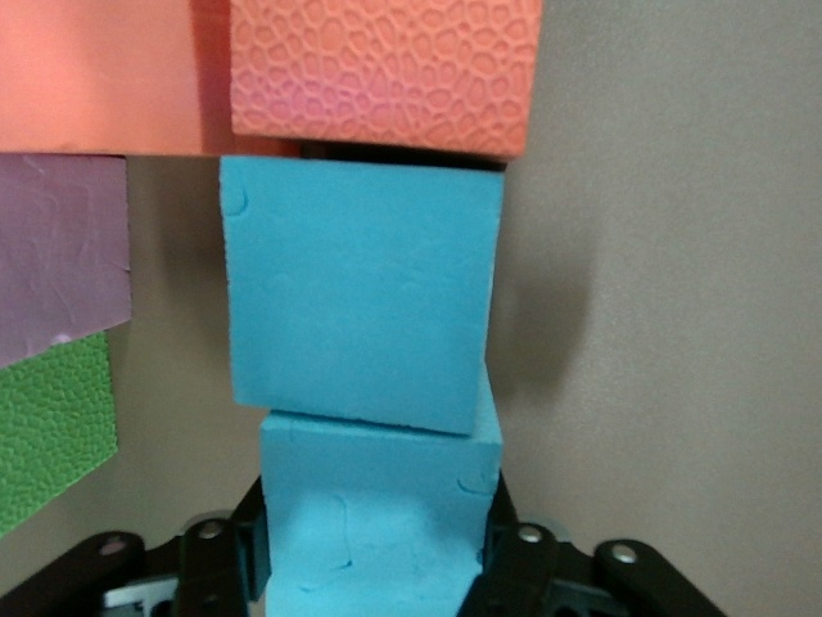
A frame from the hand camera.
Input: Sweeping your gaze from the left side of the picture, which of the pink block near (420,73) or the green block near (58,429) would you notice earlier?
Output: the green block
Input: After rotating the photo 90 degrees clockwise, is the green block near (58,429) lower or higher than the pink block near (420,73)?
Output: higher
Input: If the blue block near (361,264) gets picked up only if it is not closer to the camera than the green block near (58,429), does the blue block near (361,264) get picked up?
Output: no
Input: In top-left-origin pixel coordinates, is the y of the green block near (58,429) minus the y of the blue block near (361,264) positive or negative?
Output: positive
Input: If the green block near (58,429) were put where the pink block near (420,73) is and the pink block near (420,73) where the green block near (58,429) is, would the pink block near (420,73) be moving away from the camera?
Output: yes
